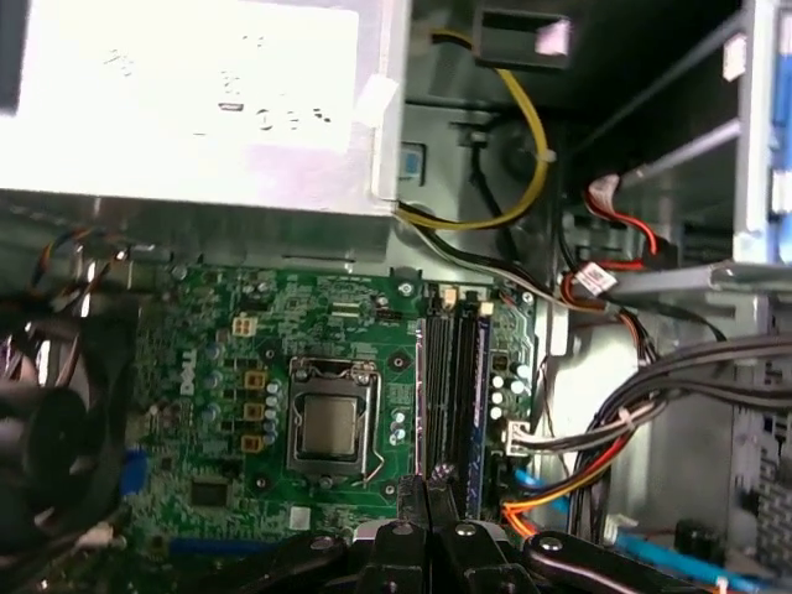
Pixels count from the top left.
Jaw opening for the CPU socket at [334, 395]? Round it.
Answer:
Roughly 5 centimeters
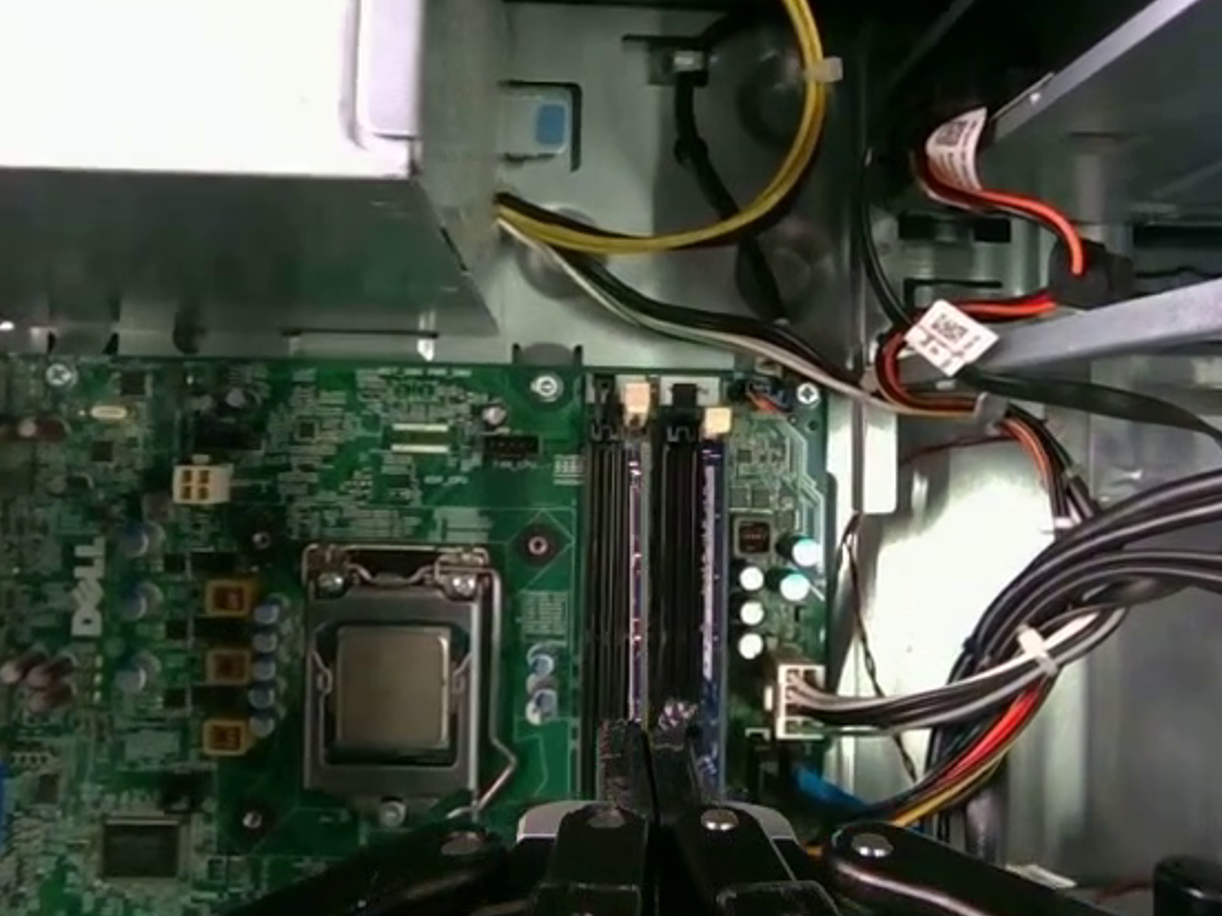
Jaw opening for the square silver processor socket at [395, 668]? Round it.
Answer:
Roughly 3 centimeters
